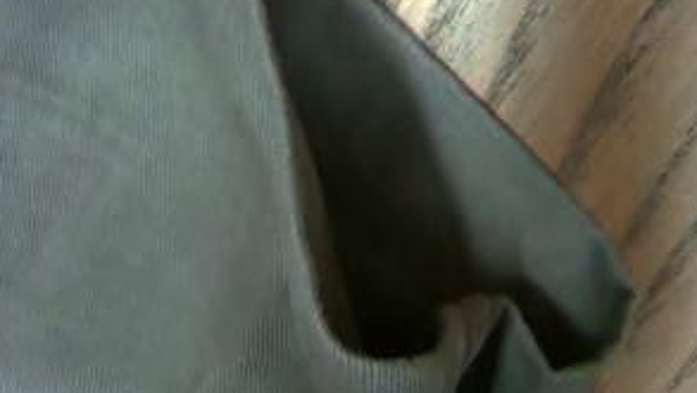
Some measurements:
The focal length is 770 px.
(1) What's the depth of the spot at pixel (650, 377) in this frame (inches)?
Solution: Around 3.9 in.
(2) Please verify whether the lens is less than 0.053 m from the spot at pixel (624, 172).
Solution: No.
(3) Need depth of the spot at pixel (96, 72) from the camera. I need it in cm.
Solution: Around 9.8 cm.
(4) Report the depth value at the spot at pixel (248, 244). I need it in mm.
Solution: Around 101 mm.
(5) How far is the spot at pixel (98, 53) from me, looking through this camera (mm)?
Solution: Around 97 mm.
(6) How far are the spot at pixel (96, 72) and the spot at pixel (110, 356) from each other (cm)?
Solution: Around 4.3 cm.
